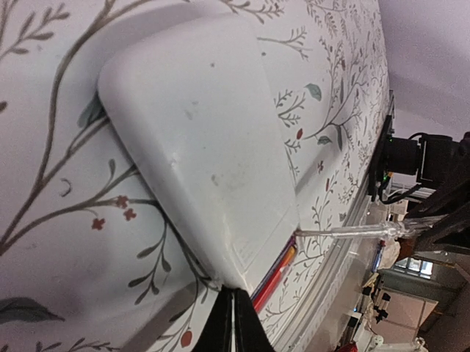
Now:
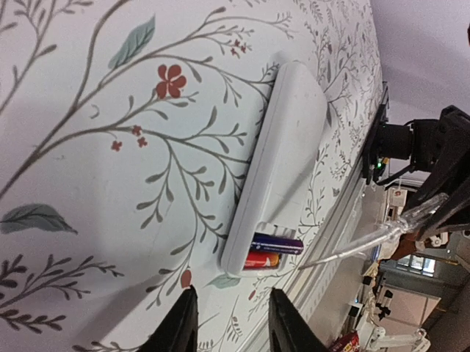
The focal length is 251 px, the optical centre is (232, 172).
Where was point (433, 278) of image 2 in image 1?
[431, 280]
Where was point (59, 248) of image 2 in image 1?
[46, 335]
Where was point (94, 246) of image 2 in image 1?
[84, 329]
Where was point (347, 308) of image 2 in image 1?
[346, 319]
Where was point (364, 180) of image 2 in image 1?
[369, 197]
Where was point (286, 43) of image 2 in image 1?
[300, 65]
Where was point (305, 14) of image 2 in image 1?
[319, 28]
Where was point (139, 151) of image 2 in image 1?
[127, 225]
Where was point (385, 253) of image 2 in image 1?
[385, 263]
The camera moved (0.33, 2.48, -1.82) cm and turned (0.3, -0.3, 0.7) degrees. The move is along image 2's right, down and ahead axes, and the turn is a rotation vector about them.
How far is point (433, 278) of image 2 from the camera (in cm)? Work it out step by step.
Match in image 1: (431, 280)
Lens distortion: too large to triangulate
Depth by eye ~ 262.0 cm
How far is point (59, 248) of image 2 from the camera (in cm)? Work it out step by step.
Match in image 1: (46, 335)
Lens distortion: too large to triangulate
Depth by eye ~ 6.9 cm
